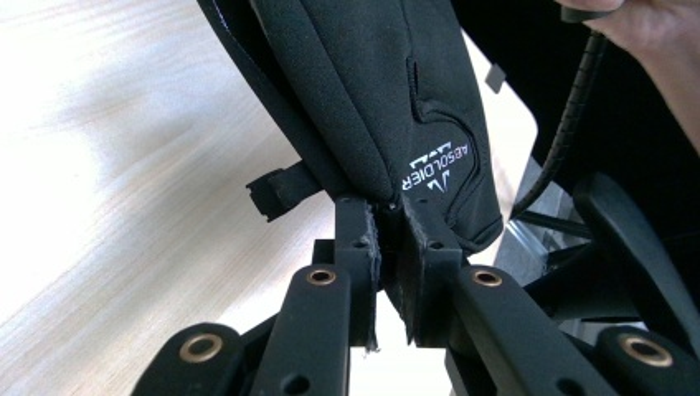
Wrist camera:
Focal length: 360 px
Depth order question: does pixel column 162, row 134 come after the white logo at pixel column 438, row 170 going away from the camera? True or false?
true
